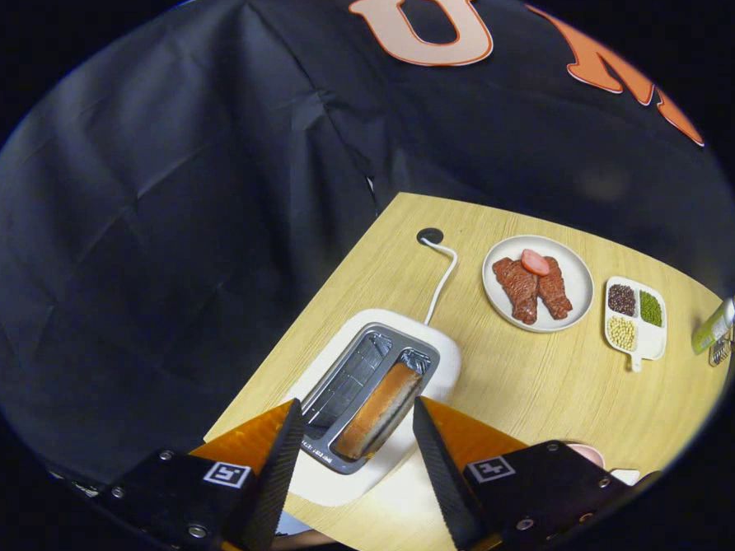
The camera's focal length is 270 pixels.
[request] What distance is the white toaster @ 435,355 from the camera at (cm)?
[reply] 21.7 centimetres, roughly.
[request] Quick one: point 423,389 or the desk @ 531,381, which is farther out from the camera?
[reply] The desk @ 531,381, I'd say.
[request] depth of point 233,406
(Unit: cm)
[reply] Its depth is about 41.3 centimetres.
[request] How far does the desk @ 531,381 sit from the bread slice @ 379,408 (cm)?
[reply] Approximately 24.8 centimetres.
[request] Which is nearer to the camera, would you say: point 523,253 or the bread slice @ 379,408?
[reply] The bread slice @ 379,408 is nearer.
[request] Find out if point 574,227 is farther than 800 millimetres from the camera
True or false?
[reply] false
